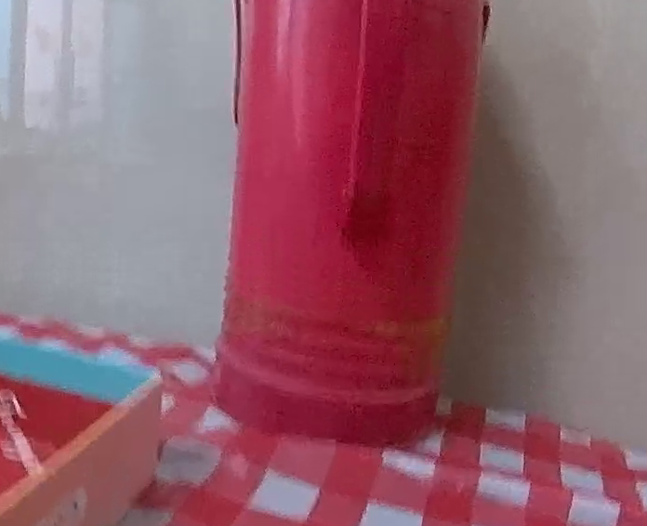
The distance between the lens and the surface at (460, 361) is 52.5 centimeters.
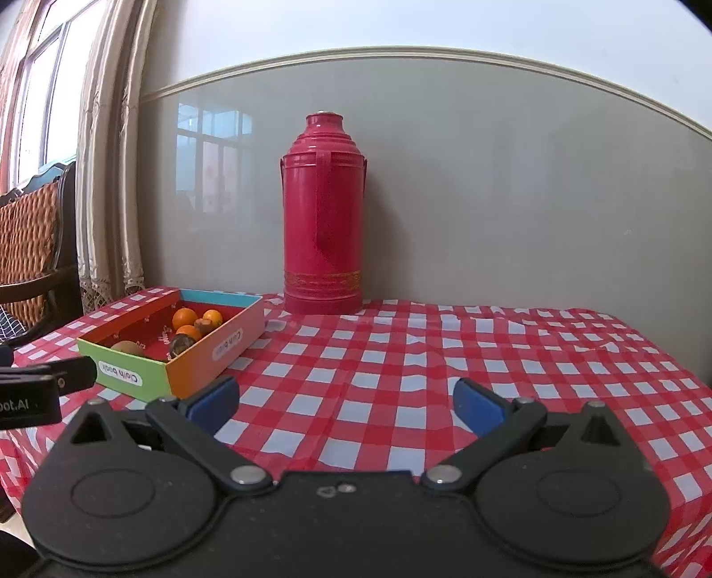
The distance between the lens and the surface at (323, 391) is 35.7 centimeters.
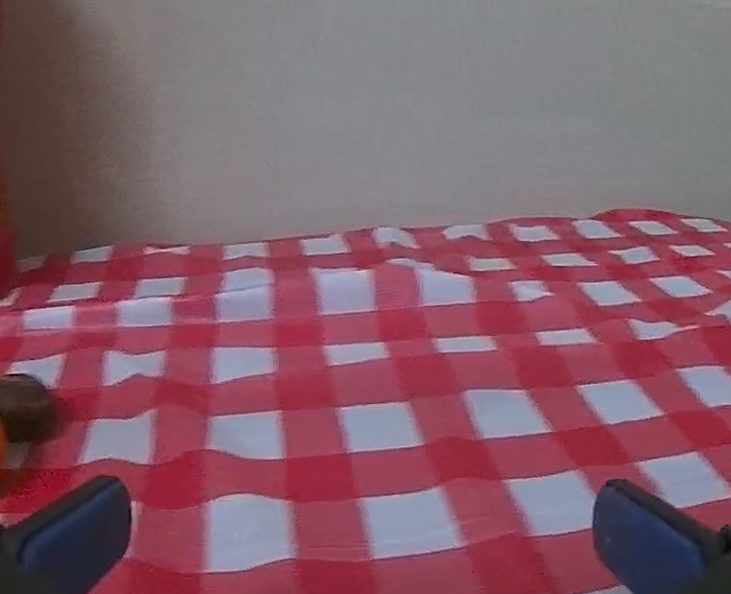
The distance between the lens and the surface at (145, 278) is 45.1 centimeters.
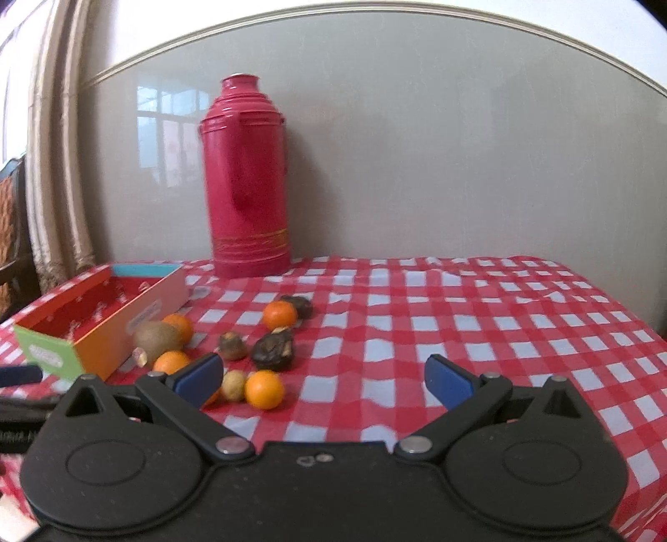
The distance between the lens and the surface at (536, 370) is 25.2 centimeters.
